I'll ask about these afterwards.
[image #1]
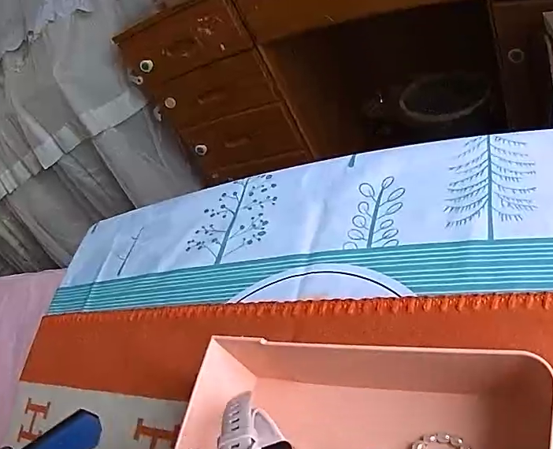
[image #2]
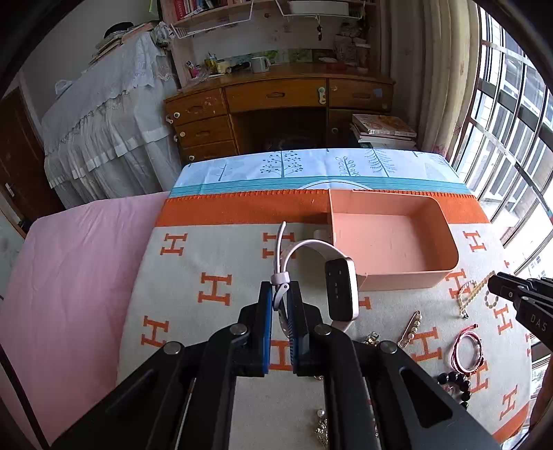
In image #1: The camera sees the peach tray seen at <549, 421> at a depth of 14.9 centimetres.
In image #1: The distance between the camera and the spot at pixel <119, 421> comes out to 32.4 centimetres.
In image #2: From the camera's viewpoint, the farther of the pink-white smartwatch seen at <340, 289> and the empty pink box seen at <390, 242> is the empty pink box.
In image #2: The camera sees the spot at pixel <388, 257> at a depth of 26.2 centimetres.
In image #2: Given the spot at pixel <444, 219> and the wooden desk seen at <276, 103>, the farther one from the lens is the wooden desk seen at <276, 103>.
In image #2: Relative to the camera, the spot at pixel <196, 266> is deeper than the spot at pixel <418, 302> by 7.5 centimetres.
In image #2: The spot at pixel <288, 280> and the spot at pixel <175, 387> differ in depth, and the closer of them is the spot at pixel <175, 387>.
